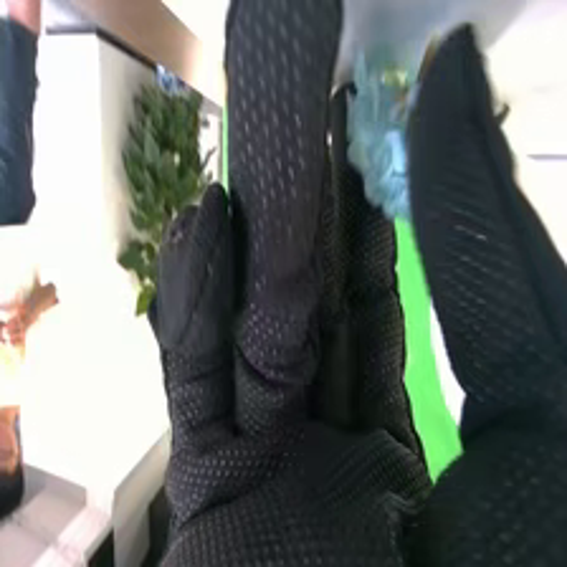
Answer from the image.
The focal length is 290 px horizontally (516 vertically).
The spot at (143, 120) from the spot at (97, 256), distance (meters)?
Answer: approximately 0.59 m
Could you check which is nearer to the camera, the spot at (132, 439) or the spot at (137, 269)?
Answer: the spot at (137, 269)
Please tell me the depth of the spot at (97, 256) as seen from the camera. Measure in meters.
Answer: approximately 1.87 m
